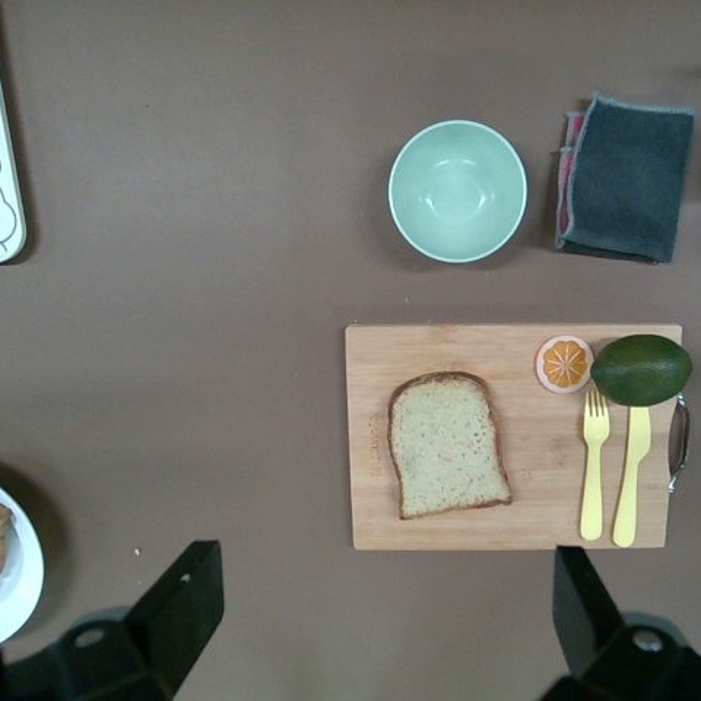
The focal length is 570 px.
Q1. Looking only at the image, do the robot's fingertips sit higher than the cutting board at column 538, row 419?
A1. no

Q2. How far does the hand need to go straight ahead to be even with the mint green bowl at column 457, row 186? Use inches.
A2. 15.1 inches

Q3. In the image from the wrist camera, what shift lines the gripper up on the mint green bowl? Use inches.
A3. right: 1.6 inches, up: 6.8 inches

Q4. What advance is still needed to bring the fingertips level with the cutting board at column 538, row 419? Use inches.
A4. 15.7 inches

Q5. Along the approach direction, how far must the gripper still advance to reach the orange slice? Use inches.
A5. 15.3 inches

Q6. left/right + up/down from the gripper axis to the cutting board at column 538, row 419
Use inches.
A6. right: 4.8 inches, down: 2.1 inches

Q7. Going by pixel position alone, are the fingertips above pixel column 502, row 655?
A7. yes

